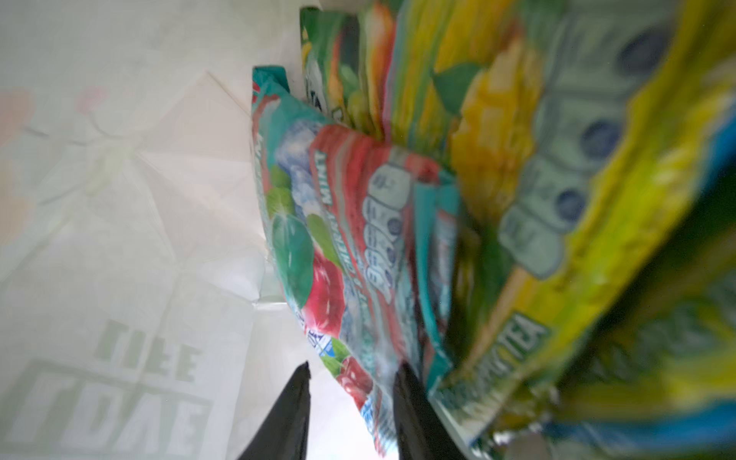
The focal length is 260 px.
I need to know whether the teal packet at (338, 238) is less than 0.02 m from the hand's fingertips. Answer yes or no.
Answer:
No.
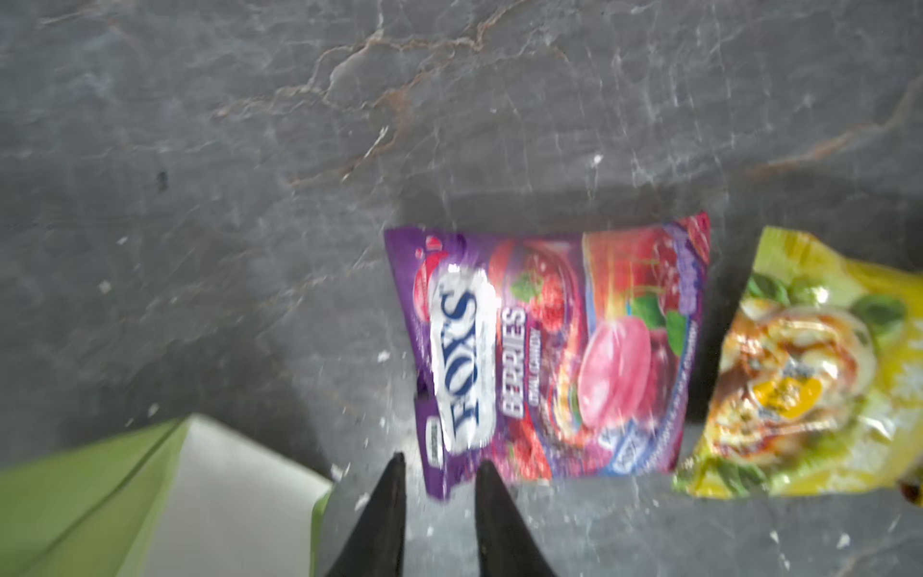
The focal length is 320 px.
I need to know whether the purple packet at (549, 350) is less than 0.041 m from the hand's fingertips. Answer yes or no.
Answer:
No.
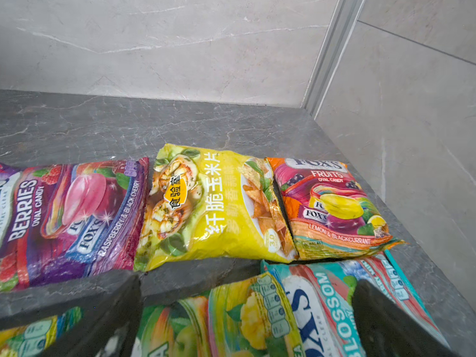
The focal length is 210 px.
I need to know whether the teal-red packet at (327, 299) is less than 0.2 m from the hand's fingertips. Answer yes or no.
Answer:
Yes.
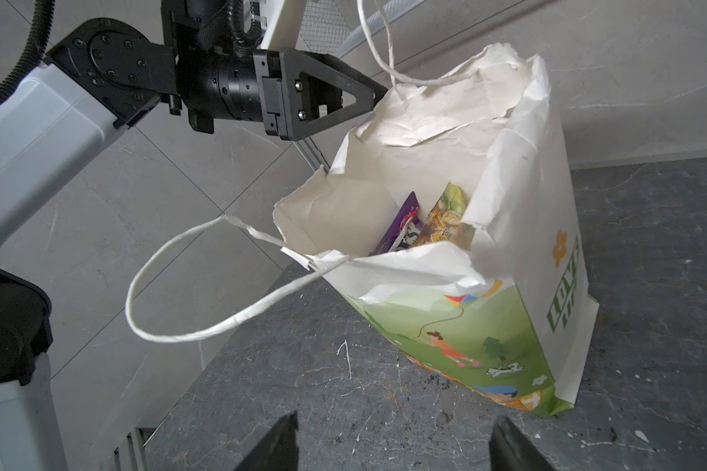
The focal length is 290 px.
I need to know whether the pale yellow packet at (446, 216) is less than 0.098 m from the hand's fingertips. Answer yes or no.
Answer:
No.
